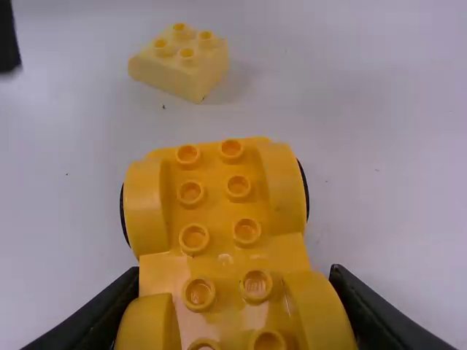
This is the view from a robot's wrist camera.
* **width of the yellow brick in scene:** 44 mm
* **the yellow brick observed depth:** 144 mm
